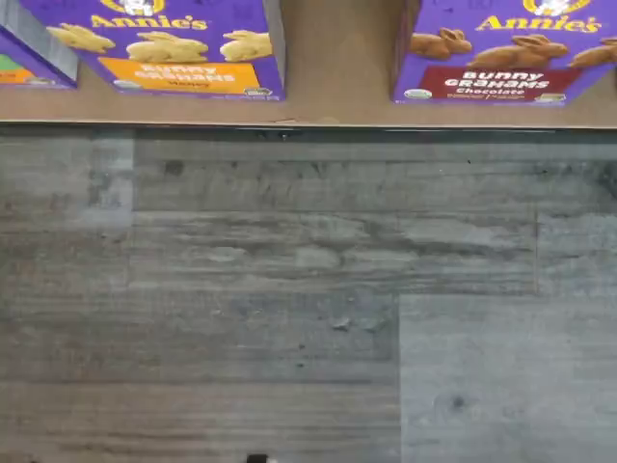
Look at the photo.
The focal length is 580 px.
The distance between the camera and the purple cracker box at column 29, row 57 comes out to 0.408 metres.
